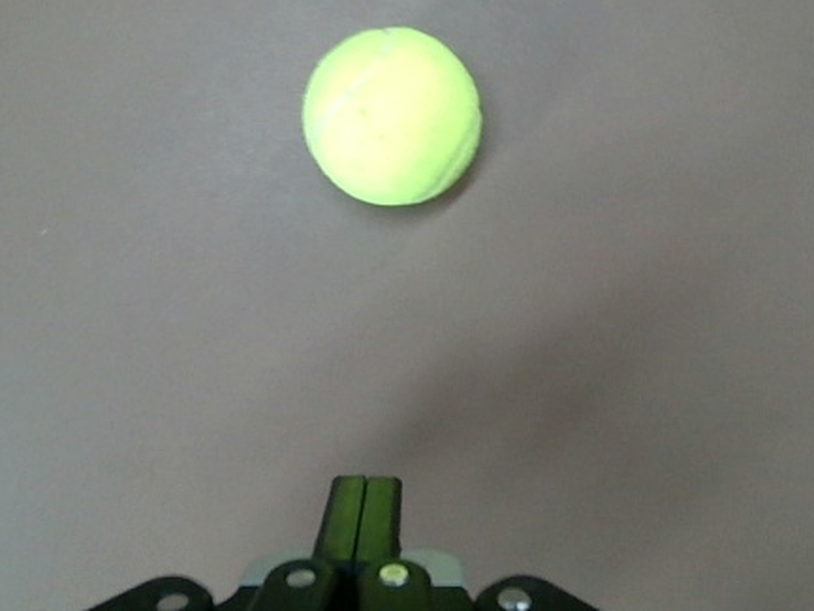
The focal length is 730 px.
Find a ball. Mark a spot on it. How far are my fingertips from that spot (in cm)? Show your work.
Where the fingertips would meet: pixel (364, 518), depth ~ 16.4 cm
Ball: pixel (391, 117), depth ~ 25.7 cm
Forward = object depth - fingertip depth = 25.7 - 16.4 = 9.3 cm
Right of the fingertips ~ 0.4 cm
Down from the fingertips ~ -10.7 cm
Straight-line distance = sqrt(forward**2 + right**2 + down**2) = sqrt(9.3**2 + 0.4**2 + (-10.7)**2) = 14.2 cm
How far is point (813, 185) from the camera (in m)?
0.303
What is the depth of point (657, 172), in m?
0.303
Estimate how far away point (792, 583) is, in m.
0.316
